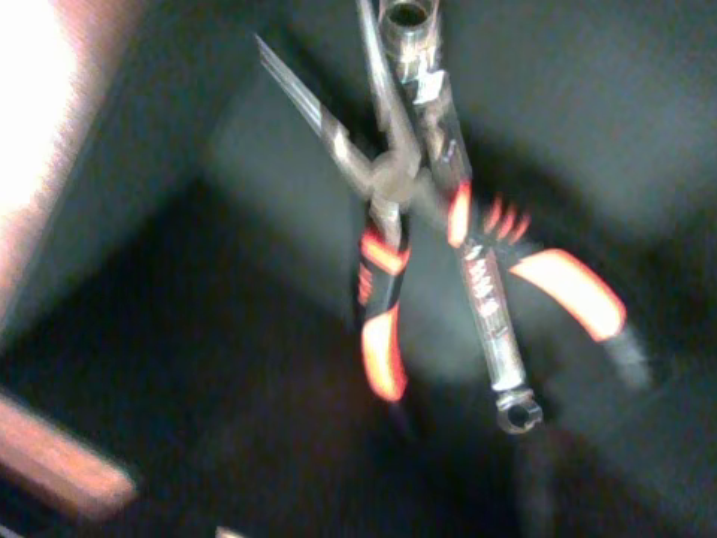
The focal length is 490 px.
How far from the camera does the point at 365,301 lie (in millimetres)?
178

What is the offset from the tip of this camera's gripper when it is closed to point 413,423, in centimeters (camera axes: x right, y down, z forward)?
(1.8, 3.1, 11.0)

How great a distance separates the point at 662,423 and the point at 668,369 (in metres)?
0.021

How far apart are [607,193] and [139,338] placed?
0.166 meters

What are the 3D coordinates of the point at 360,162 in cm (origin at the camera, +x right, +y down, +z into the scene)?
(0.1, -3.5, 16.0)

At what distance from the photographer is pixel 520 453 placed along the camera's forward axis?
0.205 meters

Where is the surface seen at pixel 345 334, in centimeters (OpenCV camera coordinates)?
(-0.5, 2.7, 19.9)

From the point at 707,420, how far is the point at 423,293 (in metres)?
0.107

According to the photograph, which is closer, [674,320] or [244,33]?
[244,33]

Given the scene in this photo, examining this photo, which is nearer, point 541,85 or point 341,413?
point 541,85

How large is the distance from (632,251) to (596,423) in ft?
0.245

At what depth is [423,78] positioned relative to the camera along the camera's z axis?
152 millimetres

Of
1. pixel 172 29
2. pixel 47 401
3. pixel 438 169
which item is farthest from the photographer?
pixel 438 169

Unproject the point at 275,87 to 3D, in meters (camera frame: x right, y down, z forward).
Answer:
(-0.029, -0.063, 0.169)

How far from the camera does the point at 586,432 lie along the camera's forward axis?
0.196 metres

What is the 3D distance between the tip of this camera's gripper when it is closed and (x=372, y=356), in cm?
9.1

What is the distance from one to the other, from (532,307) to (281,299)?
0.322ft

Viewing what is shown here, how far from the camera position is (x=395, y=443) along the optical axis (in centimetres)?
19.8

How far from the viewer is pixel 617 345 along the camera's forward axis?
163 mm

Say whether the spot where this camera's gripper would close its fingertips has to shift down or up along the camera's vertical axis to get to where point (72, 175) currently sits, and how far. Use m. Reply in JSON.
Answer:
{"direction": "up", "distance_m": 0.055}

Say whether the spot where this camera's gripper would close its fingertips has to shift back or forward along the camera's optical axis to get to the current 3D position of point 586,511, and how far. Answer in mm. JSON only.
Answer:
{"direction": "back", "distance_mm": 25}

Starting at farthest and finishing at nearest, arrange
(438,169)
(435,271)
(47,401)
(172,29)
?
(435,271)
(438,169)
(47,401)
(172,29)

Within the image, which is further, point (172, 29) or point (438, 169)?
point (438, 169)

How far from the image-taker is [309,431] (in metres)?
0.180

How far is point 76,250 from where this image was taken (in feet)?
0.460

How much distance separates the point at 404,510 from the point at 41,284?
0.464ft

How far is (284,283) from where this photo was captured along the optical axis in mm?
196
